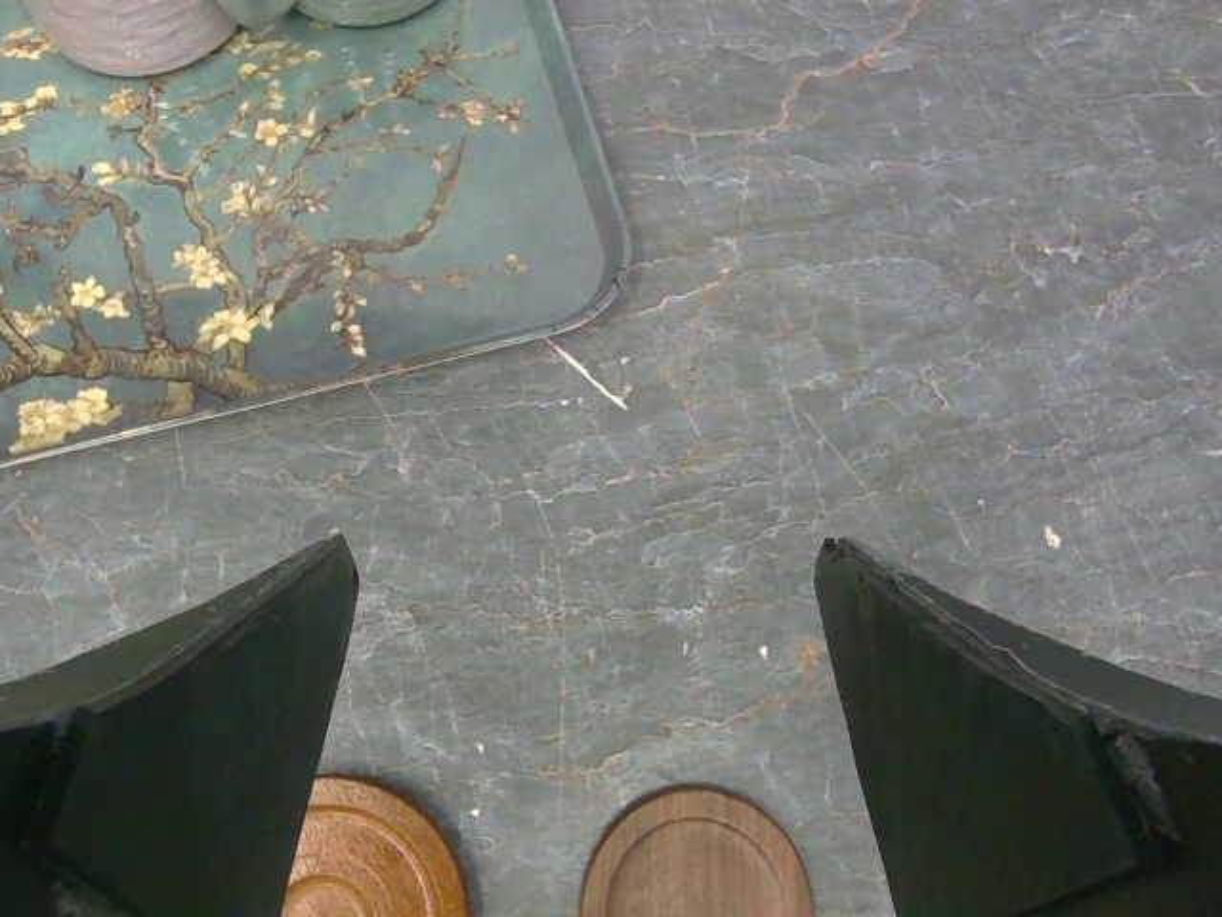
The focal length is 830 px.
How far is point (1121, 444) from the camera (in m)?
0.384
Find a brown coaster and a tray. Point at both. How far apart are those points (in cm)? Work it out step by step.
Brown coaster: pixel (694, 858), depth ≈ 31.7 cm
Tray: pixel (115, 258), depth ≈ 37.3 cm
Difference in the image plane ≈ 35.5 cm
Depth difference = 37.3 - 31.7 = 5.6 cm
Total distance = sqrt(difference in the image plane^2 + depth difference^2) = sqrt(35.5^2 + 5.6^2) = 35.9 cm
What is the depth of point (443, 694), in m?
0.335
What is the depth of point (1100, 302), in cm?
40.5
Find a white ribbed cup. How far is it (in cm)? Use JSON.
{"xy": [121, 37], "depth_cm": 37.5}
